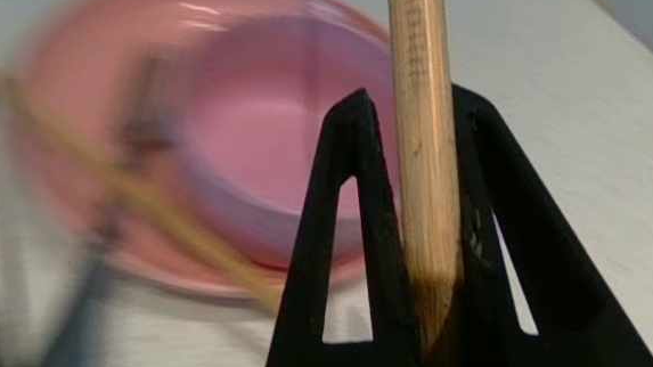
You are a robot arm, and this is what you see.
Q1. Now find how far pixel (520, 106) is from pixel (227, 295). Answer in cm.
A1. 21.0 centimetres

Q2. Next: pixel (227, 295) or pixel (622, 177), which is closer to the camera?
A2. Pixel (227, 295)

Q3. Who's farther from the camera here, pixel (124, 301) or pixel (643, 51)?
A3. Pixel (643, 51)

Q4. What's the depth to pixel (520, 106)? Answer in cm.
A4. 41.6 centimetres

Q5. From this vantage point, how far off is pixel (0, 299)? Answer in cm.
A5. 28.4 centimetres

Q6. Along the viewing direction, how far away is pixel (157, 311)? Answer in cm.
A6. 29.4 centimetres

